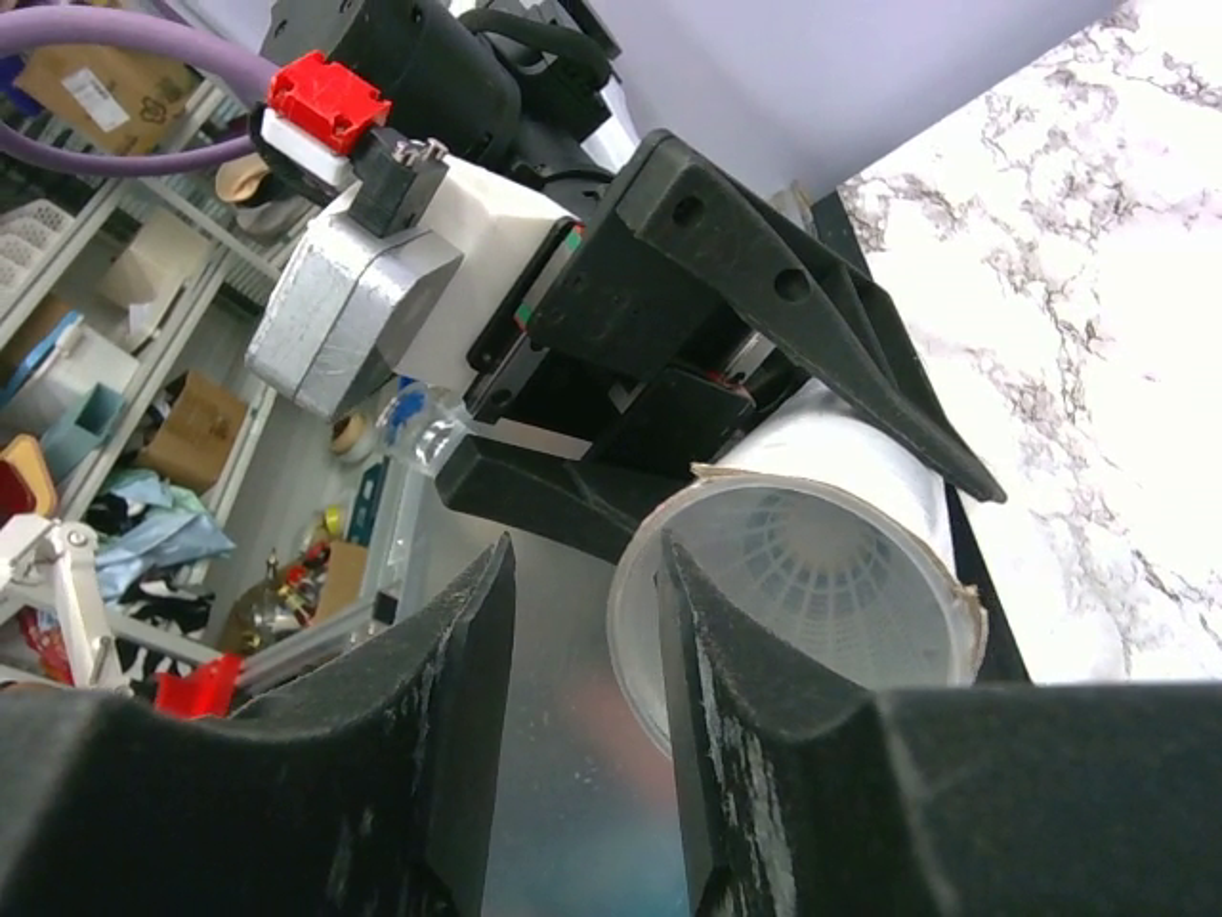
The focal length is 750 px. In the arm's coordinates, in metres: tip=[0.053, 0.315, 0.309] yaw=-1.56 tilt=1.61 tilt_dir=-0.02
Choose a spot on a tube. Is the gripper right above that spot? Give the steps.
Tube: at (243, 75)
Where the gripper would land: (1021, 873)
Offset right in the picture: about -0.018 m
Offset up in the picture: about 0.081 m
Picture right, in the arm's axes = (cos(yaw), sin(yaw)) = (cos(-1.56), sin(-1.56)) = (0.011, -1.000)
Picture up, in the arm's axes = (-sin(yaw), cos(yaw)) = (1.000, 0.011)
Move = offset right * picture right + offset up * picture up = -0.018 * (0.011, -1.000) + 0.081 * (1.000, 0.011) = (0.081, 0.019) m
New position = tip + move = (0.053, 0.315) + (0.081, 0.019) = (0.134, 0.334) m
Length of the move = sqrt(0.081^2 + 0.019^2) = 0.083 m
Lined up (within 0.02 m)? 0.083 >= 0.02, so no
